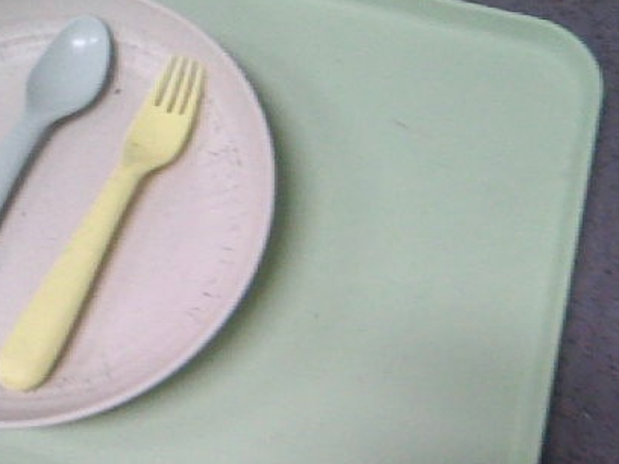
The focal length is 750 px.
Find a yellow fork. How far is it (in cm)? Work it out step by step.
Position in the image: (157, 138)
Endpoints: (11, 388), (198, 65)
Size in the image = √((198 − 11)² + (388 − 65)²) = 373 px
Physical size ≈ 16.2 cm
Distance = focal length × physical size ÷ size in the image = 750 × 16.2 ÷ 373 = 32.6 cm
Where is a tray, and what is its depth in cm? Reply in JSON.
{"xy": [383, 361], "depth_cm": 31.0}
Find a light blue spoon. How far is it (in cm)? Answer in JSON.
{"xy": [69, 75], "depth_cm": 34.1}
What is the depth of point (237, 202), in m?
0.32
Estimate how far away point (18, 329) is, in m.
0.31
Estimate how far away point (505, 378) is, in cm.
30.7
